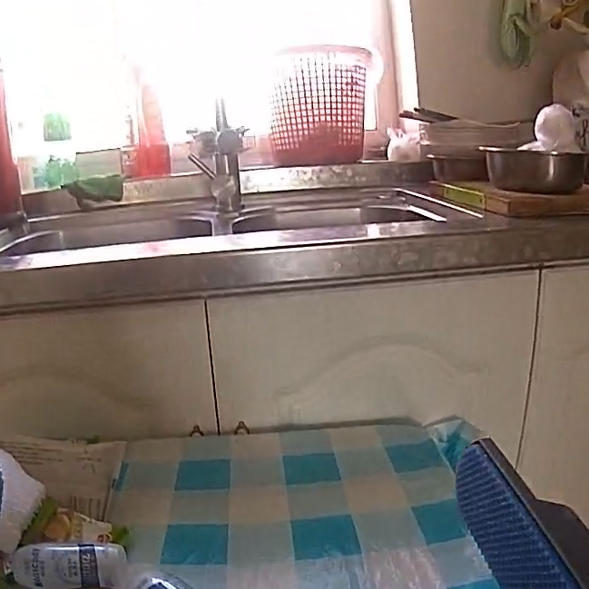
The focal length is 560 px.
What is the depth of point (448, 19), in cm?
100.4
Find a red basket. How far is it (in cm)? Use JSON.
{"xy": [319, 103], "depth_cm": 99.3}
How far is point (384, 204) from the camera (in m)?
0.92
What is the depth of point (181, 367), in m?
0.62
